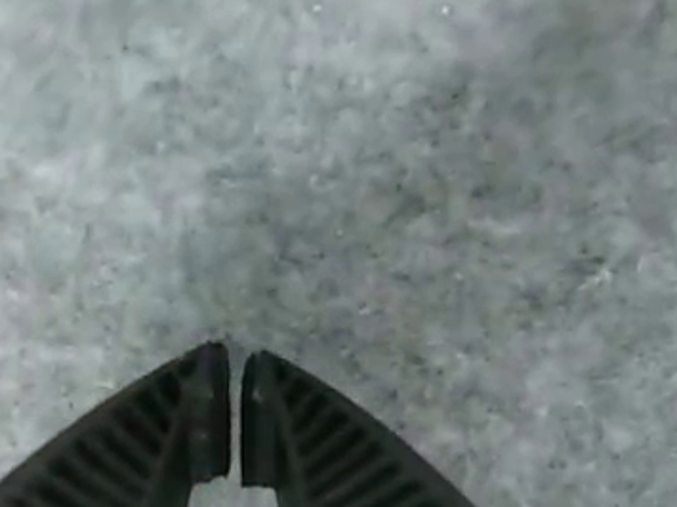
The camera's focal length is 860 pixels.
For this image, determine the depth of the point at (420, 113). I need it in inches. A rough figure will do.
Close to 5 inches.

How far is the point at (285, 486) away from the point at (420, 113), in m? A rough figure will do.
Just about 0.06 metres.

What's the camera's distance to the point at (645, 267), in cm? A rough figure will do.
I'd say 14 centimetres.

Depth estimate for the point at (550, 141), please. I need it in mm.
It's 132 millimetres away.

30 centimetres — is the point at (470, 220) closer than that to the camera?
Yes.

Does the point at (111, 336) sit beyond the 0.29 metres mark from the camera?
No.

